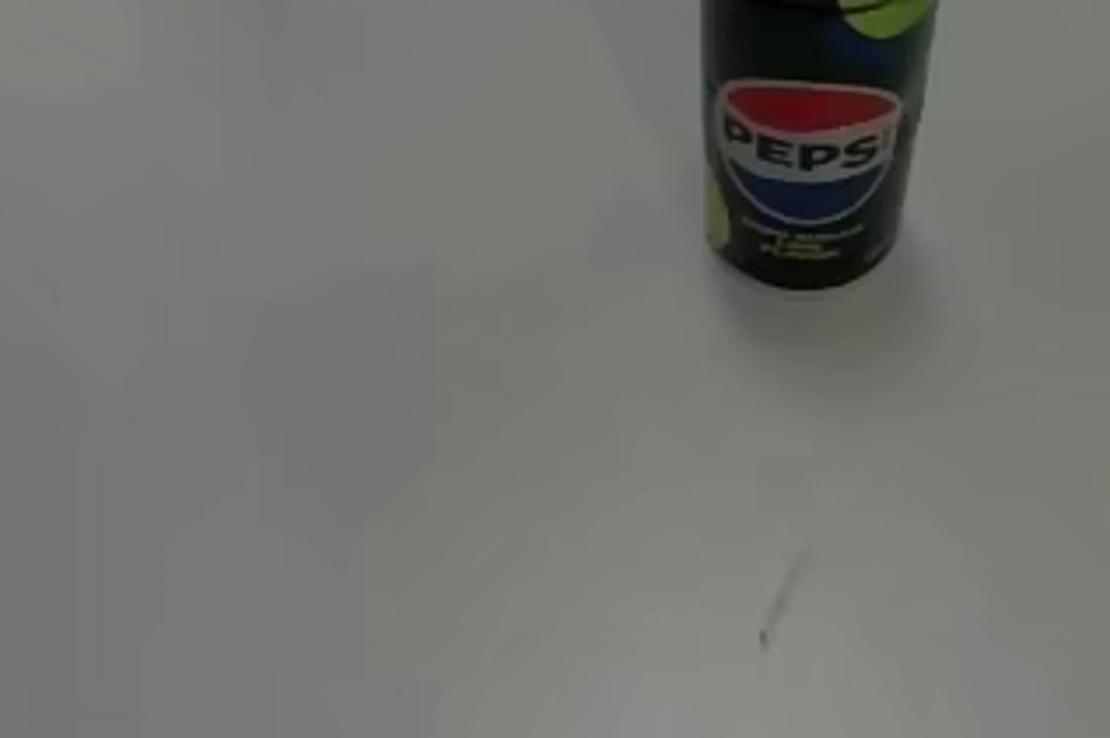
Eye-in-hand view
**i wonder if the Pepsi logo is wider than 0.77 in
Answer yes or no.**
Yes.

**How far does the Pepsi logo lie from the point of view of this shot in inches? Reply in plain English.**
The camera sees the Pepsi logo at a depth of 12.3 in.

